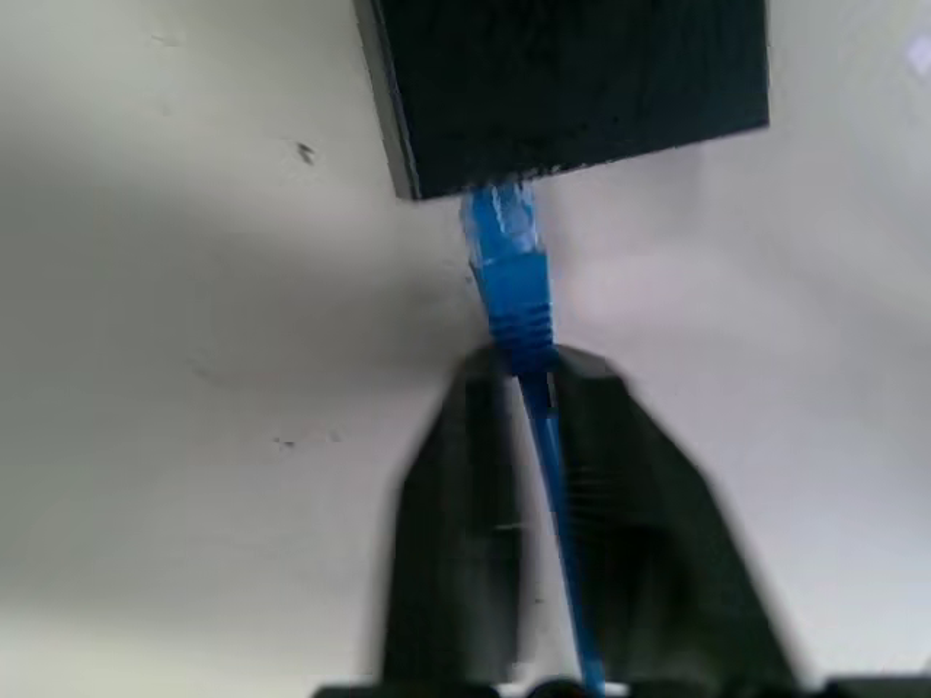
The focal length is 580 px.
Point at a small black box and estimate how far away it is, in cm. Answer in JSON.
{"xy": [496, 90], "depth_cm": 6.5}
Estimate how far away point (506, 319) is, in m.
0.089
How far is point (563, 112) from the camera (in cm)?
6.7
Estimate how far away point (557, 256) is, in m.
0.100
